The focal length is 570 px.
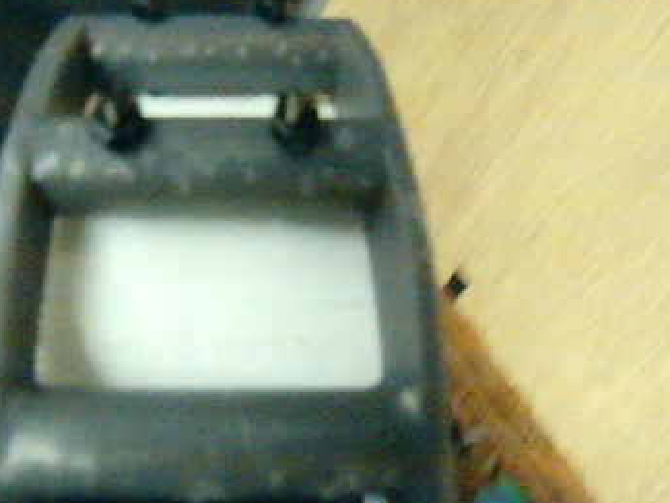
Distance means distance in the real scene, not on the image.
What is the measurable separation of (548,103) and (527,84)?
0.025 metres

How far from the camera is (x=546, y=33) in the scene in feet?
1.175

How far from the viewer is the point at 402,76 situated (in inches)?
18.31

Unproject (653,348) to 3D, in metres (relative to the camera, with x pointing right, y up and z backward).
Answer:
(0.116, -0.038, -0.245)

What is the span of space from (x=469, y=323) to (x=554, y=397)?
62 mm

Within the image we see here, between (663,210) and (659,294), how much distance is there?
3.6 centimetres

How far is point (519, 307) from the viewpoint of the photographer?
0.981 ft

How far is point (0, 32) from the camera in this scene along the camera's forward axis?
0.521 metres

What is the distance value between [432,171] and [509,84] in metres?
0.067

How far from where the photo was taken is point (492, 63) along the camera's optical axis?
1.269 feet

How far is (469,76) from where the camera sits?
1.312ft

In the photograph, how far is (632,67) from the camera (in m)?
0.304

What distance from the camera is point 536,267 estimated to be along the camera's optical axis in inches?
11.86

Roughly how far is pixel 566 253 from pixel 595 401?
70mm

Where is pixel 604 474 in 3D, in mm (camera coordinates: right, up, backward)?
(98, -85, -240)

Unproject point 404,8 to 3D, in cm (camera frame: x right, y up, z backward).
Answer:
(5.5, 20.2, -50.3)

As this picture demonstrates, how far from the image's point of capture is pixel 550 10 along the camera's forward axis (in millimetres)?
364
